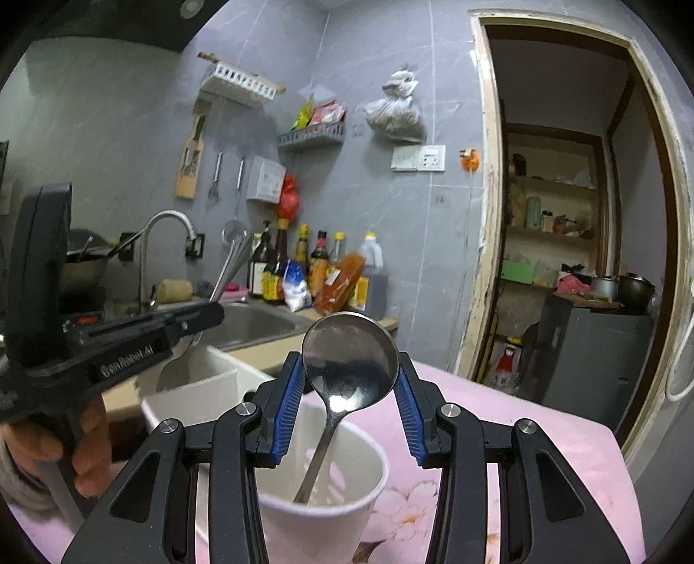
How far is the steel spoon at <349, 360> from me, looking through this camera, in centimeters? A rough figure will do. It's 11 cm away.
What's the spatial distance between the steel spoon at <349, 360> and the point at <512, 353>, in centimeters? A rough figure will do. I get 165 cm.
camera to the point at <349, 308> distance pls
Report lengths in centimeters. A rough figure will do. That's 79 cm.
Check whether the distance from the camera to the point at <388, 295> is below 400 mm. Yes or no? No.
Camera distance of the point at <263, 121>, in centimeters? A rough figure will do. The point at <263, 121> sits about 85 cm away.
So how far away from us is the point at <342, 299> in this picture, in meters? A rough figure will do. Close to 0.76 m.
